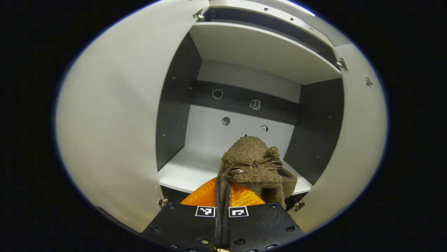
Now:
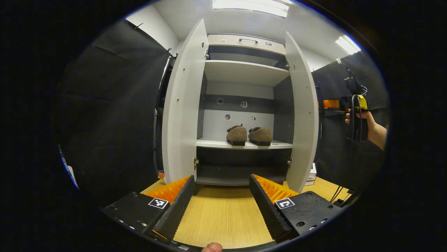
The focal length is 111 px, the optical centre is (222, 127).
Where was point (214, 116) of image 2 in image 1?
[204, 117]
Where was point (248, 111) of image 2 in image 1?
[258, 116]
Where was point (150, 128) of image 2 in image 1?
hidden
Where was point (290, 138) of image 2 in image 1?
[311, 174]
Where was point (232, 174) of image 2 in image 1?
hidden
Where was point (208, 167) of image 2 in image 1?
hidden
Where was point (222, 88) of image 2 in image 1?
[224, 73]
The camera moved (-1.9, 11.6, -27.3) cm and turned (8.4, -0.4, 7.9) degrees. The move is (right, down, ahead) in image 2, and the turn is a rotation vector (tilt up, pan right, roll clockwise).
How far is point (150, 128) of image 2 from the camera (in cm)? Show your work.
In image 1: hidden, so can't triangulate
Depth by eye ≈ 90.6 cm
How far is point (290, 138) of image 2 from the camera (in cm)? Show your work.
In image 1: (311, 174)
Lens distortion: too large to triangulate
Depth by eye ≈ 51.6 cm
